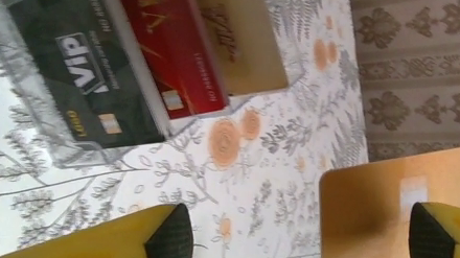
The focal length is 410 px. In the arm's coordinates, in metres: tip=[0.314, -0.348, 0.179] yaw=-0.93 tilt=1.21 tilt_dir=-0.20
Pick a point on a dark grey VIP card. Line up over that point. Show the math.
Dark grey VIP card: pixel (62, 19)
Where the gripper would land: (299, 221)
Error right in the image ≈ 0.016 m, ignoring height (the point only appears left of the landing spot because of the viewpoint)
Error up in the image ≈ 0.078 m
Image right, in the arm's axes = (cos(yaw), sin(yaw)) = (cos(-0.93), sin(-0.93)) = (0.598, -0.802)
Image up, in the arm's axes = (-sin(yaw), cos(yaw)) = (0.802, 0.598)
Move = error right × image right + error up × image up = 0.016 × (0.598, -0.802) + 0.078 × (0.802, 0.598) = (0.072, 0.034) m
Target = tip + move = (0.314, -0.348) + (0.072, 0.034) = (0.386, -0.314) m
Length of the move = √(0.072² + 0.034²) = 0.080 m
Already lined up (within 0.02 m)? 0.080 ≥ 0.02, so no
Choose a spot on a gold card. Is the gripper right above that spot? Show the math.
Gold card: pixel (368, 200)
Where the gripper would land: (299, 221)
Error right in the image ≈ 0.009 m
Error up in the image ≈ 0.004 m
Image right, in the arm's axes = (cos(yaw), sin(yaw)) = (cos(-0.93), sin(-0.93)) = (0.598, -0.802)
Image up, in the arm's axes = (-sin(yaw), cos(yaw)) = (0.802, 0.598)
Move = error right × image right + error up × image up = 0.009 × (0.598, -0.802) + 0.004 × (0.802, 0.598) = (0.009, -0.005) m
Target = tip + move = (0.314, -0.348) + (0.009, -0.005) = (0.323, -0.353) m
Length of the move = √(0.009² + (-0.005)²) = 0.010 m
Lined up (within 0.02 m)? 0.010 < 0.02, so yes
